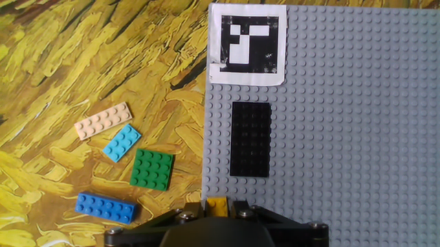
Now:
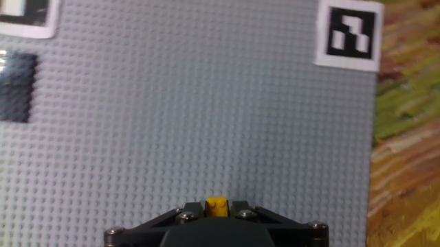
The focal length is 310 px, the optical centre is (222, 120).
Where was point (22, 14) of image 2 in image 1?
[248, 61]
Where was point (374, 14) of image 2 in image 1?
out of view
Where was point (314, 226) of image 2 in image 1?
on the gripper
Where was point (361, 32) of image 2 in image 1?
out of view
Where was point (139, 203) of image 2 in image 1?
out of view
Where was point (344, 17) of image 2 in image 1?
out of view
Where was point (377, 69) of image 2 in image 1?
out of view
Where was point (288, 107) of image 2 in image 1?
out of view
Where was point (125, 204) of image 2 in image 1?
out of view
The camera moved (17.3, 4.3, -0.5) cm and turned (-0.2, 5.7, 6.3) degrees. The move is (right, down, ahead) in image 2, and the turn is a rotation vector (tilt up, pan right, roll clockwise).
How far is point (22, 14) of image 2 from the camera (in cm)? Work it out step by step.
In image 1: (248, 61)
Lens distortion: small
Without the rotation = (248, 61) rotated by (0.2, -5.7, -6.3) degrees = (210, 59)
Disparity in x = 210 - 22 = 188 px
Pixels from centre = 210 - 222 = -12 px
Depth = (focal length · move right - pixels from centre · move ahead) / disparity = (310 · 17.3 - (-12) · (-0.5)) / 188 = (5363 - 6) / 188 = 5357 / 188 = 28.5 cm
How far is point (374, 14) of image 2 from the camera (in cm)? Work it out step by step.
In image 1: out of view, so can't triangulate
Estimated depth ≈ 31.6 cm
